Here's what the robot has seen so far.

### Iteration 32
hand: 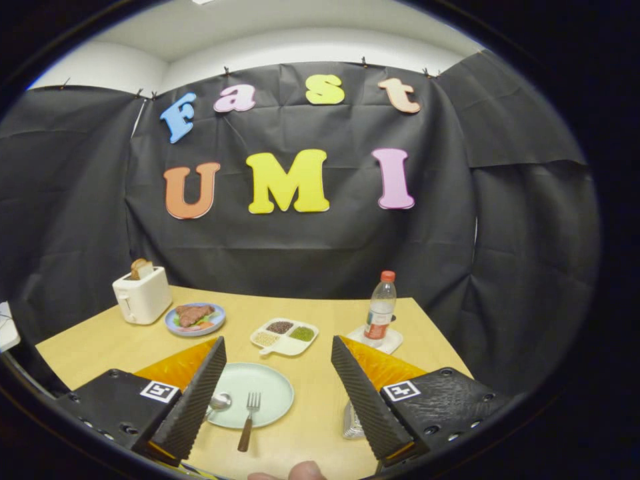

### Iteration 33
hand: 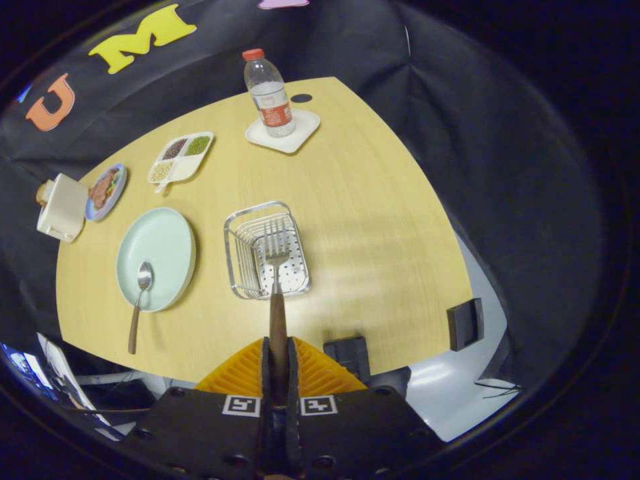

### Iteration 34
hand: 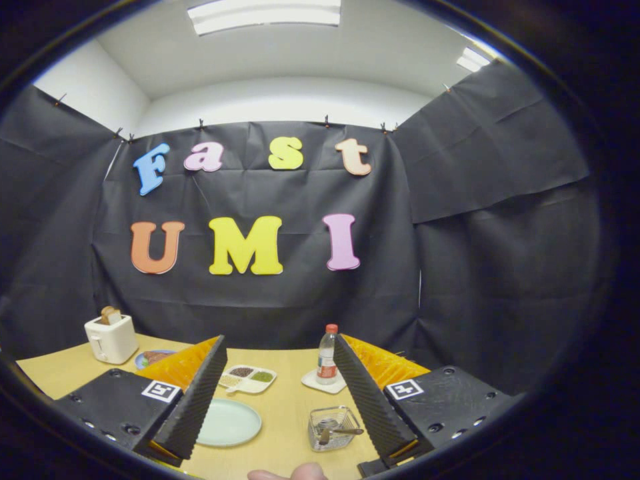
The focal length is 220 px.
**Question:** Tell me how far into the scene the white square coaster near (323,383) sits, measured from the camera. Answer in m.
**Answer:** It's 0.484m away.

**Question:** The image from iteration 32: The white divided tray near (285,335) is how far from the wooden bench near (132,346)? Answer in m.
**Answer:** Best guess: 0.439m.

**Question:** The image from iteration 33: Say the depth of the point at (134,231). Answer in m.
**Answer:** It's about 0.308m away.

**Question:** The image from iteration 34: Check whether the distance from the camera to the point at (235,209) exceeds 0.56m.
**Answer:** Yes

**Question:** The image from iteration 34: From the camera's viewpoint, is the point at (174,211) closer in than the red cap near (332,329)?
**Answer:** No

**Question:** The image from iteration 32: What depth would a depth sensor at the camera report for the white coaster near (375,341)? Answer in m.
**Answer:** Close to 0.469m.

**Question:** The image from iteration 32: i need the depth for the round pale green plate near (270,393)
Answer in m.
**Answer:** I'd estimate 0.296m.

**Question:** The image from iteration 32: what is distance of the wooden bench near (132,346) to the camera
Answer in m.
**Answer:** The wooden bench near (132,346) sits about 0.328m away.

